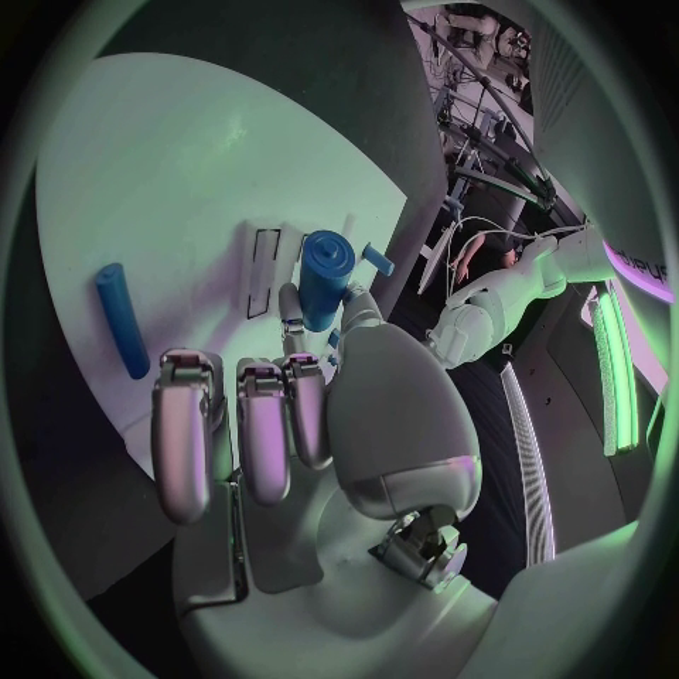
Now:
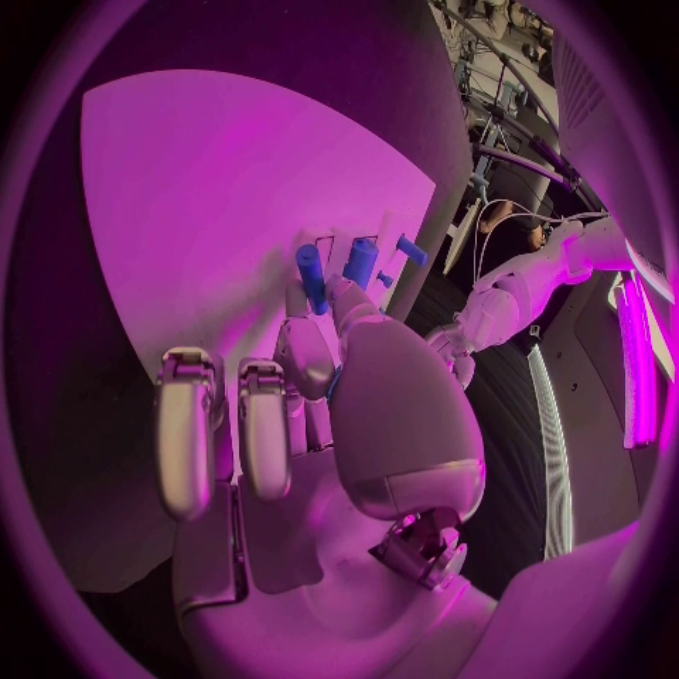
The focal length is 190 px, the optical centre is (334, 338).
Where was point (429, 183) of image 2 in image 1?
[399, 194]
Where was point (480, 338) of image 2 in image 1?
[453, 355]
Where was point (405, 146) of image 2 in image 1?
[372, 149]
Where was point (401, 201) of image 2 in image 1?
[366, 207]
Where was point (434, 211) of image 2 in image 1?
[406, 226]
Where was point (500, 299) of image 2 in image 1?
[473, 315]
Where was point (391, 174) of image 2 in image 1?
[354, 176]
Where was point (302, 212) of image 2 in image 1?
[247, 202]
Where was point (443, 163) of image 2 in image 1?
[415, 176]
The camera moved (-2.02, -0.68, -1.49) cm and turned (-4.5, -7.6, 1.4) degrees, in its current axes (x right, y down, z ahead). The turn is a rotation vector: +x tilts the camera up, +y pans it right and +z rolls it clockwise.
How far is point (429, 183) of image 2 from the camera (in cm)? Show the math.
Same point in image 1: (399, 194)
Lens distortion: too large to triangulate
Depth by eye ≈ 24.1 cm
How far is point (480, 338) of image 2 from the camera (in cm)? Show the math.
Same point in image 1: (453, 355)
Lens distortion: too large to triangulate
Depth by eye ≈ 32.0 cm
